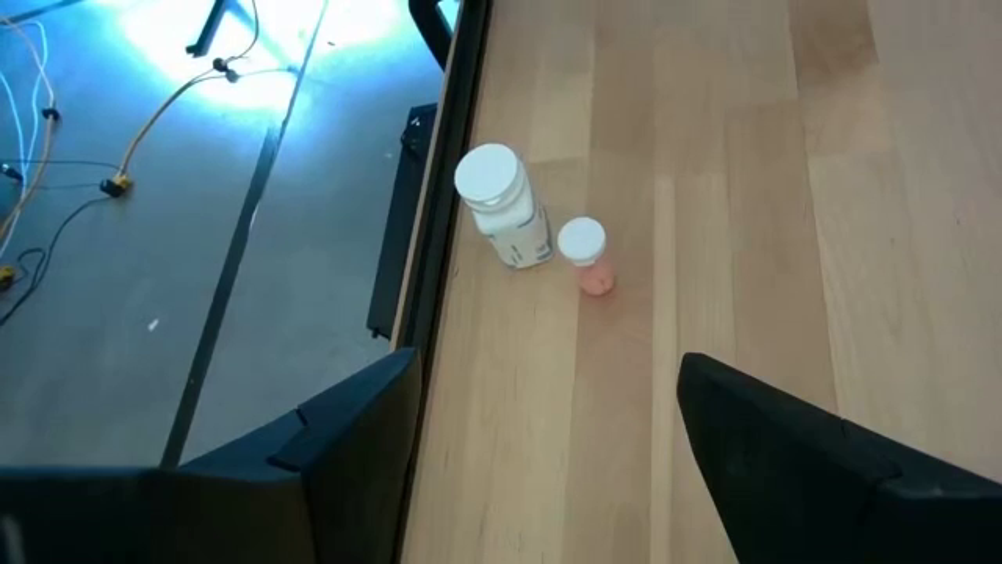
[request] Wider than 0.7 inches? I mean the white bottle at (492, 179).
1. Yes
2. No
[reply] 1
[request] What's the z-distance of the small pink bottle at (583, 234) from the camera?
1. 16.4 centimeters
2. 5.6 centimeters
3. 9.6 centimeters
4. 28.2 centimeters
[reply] 4
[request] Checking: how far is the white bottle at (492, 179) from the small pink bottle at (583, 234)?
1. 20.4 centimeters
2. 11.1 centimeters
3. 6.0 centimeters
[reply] 3
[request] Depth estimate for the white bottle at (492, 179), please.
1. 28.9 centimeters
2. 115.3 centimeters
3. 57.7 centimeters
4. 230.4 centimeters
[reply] 1
